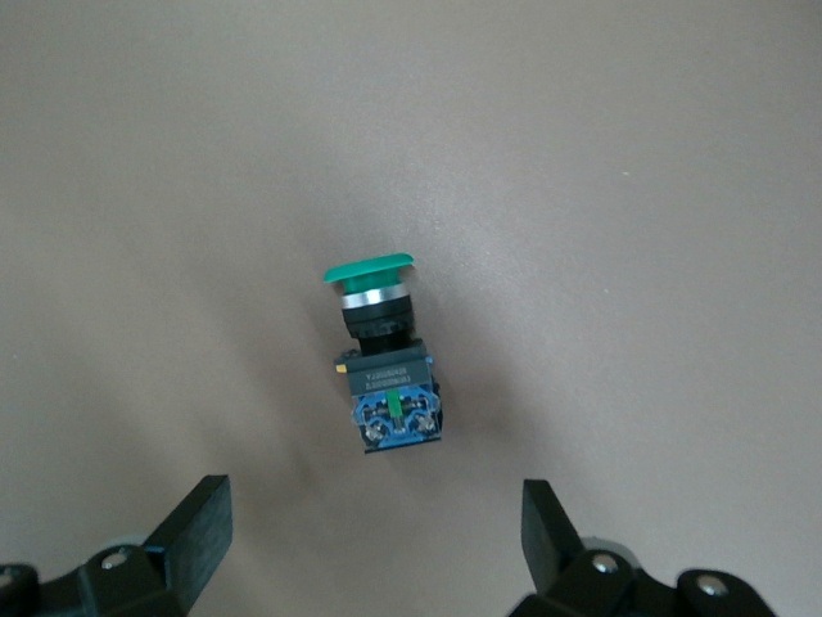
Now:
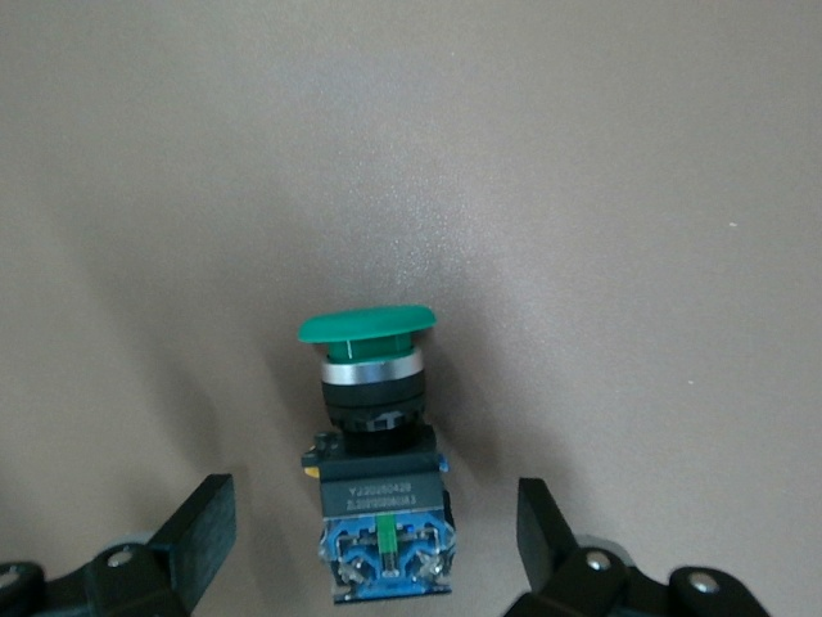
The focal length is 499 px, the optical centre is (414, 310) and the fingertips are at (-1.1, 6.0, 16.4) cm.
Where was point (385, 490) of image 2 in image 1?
[389, 374]
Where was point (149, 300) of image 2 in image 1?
[220, 273]
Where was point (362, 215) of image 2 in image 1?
[359, 197]
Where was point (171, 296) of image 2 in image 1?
[234, 269]
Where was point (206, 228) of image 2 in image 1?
[253, 219]
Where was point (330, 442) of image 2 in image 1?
[352, 353]
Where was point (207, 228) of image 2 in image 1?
[253, 219]
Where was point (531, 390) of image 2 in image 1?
[491, 307]
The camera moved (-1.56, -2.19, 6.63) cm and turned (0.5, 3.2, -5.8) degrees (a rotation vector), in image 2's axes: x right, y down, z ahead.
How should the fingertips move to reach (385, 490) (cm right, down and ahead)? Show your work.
Same point in image 1: (389, 374)
Lens distortion: small
Corrected for the turn = (389, 374) rotated by (-0.5, -3.2, 5.8) degrees = (354, 374)
Shift in y = 374 − 490 = -116 px
Pixels from centre = 374 − 310 = 64 px
Depth = (focal length × move down − pixels from centre × move ahead) / shift = (499 × (-2.19) − 64 × 6.63) / (-116) = (-1092.81 − 424.32) / (-116) = -1517.13 / (-116) = 13.1 cm
Right of the camera = (x − centre x) × depth / focal length = (385 − 414) × 13.1 / 499 = -0.8 cm
Down from the camera = (y − centre y) × depth / focal length = (490 − 310) × 13.1 / 499 = 4.7 cm
Offset = (right, down, depth) − fingertips = (-0.8, 4.7, 13.1) − (-1.1, 6.0, 16.4) = (0.3, -1.3, -3.3) cm
Would the fingertips close on that exact spot? maybe
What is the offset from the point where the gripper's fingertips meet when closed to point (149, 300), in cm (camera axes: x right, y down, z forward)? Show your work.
Same point in image 1: (220, 273)
Lens distortion: small
Corrected for the turn = (220, 273) rotated by (-0.5, -3.2, 5.8) degrees = (192, 255)
Shift in y = 255 − 300 = -45 px
Pixels from centre = 255 − 310 = -55 px
Depth = (focal length × move down − pixels from centre × move ahead) / shift = (499 × (-2.19) − (-55) × 6.63) / (-45) = (-1092.81 − (-364.65)) / (-45) = -728.16 / (-45) = 16.2 cm
Right of the camera = (x − centre x) × depth / focal length = (149 − 414) × 16.2 / 499 = -8.6 cm
Down from the camera = (y − centre y) × depth / focal length = (300 − 310) × 16.2 / 499 = -0.3 cm
Offset = (right, down, depth) − fingertips = (-8.6, -0.3, 16.2) − (-1.1, 6.0, 16.4) = (-7.5, -6.3, -0.2) cm
Would the fingertips close on that exact spot? no
